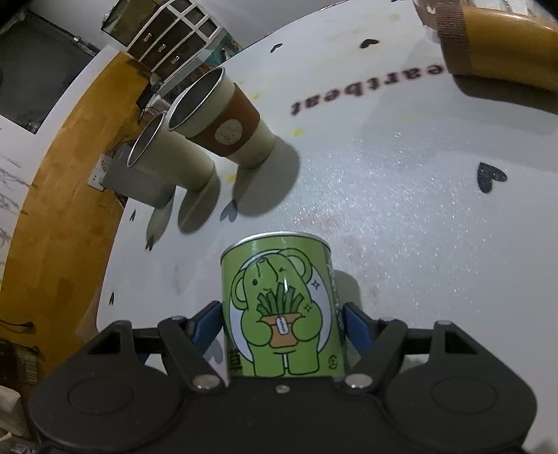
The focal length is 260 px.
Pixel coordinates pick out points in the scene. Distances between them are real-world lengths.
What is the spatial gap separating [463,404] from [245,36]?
135.8 centimetres

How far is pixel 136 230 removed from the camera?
0.44 m

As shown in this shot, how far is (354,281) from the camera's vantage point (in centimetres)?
17.3

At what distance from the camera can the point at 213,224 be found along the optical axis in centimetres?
29.1

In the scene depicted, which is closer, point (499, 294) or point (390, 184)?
point (499, 294)

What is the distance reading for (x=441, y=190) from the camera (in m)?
0.15

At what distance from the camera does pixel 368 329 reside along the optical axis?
0.10 metres

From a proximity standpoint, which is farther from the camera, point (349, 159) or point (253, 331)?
point (349, 159)

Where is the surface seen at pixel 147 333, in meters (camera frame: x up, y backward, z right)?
(-0.034, -0.083, -0.051)

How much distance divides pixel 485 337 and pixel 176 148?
13.49 inches

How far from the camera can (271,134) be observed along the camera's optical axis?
0.888ft

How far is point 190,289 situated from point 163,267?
3.21 inches

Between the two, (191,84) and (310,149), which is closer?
(310,149)

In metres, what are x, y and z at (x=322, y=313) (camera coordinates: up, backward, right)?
(-0.032, -0.113, 0.017)

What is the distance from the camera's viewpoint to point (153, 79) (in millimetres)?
1027

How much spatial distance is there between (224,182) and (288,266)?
8.89 inches

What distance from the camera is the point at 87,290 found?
34.52 inches

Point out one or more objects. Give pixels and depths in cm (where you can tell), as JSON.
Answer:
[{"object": "short green metal cup", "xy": [280, 307], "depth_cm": 10.9}, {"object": "brown band", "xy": [454, 42]}]
